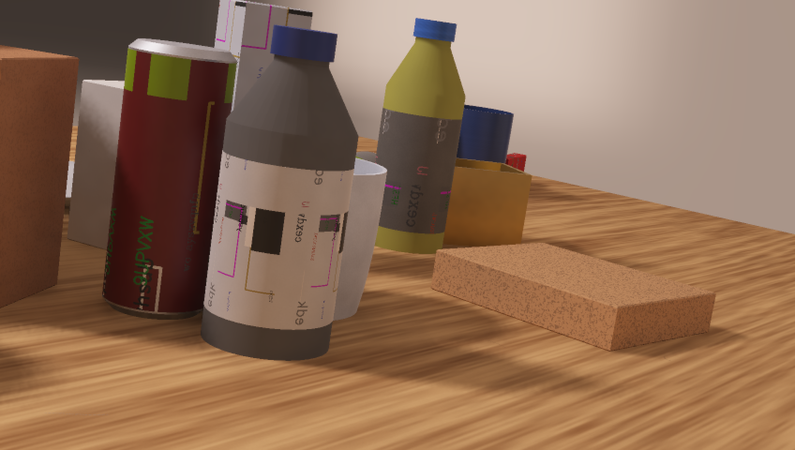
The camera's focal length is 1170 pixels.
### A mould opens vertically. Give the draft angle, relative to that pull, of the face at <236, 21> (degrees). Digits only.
0

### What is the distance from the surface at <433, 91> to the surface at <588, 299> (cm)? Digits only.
22.8

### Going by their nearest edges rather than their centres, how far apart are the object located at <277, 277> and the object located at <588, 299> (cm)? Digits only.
14.6

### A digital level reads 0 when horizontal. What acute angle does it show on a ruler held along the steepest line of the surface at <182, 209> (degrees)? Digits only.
90

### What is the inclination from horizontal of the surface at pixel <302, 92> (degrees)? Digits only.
59

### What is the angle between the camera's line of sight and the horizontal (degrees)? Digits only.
10

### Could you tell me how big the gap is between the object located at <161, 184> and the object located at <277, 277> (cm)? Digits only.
1.0

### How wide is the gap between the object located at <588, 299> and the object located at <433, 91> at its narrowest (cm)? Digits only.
7.6

